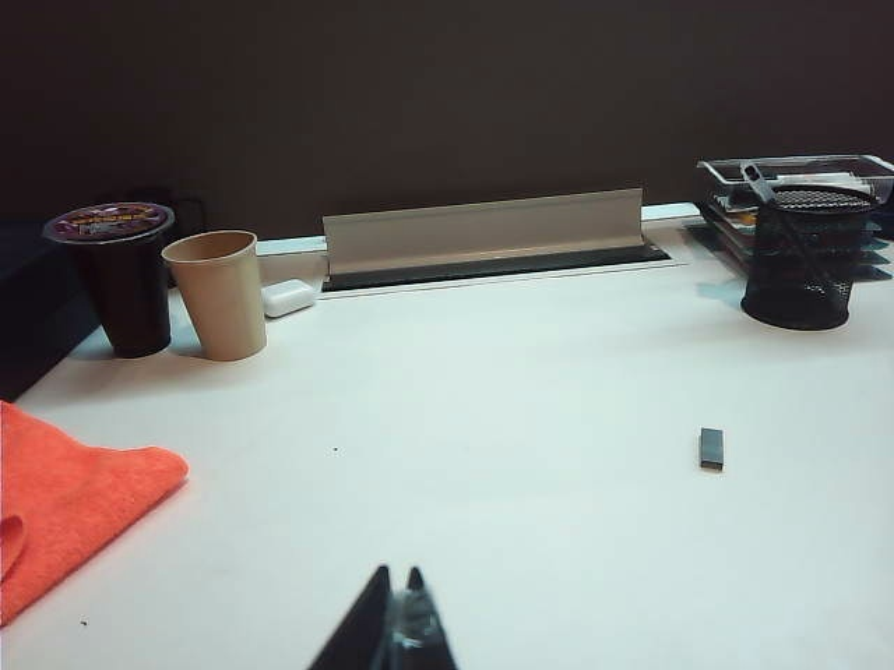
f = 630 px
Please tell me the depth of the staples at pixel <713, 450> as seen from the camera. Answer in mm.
383 mm
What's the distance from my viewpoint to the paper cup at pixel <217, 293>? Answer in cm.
50 cm
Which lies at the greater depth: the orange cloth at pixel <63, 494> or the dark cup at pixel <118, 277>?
The dark cup
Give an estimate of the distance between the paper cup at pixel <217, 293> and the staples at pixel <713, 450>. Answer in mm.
378 mm
